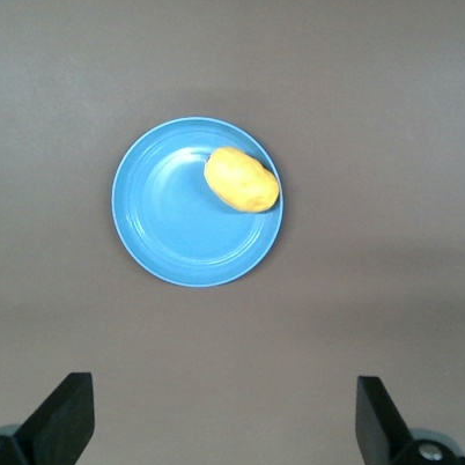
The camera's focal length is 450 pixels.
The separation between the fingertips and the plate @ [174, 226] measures 0.394 meters.
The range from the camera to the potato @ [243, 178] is 0.486 meters.
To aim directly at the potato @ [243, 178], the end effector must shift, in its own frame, up.
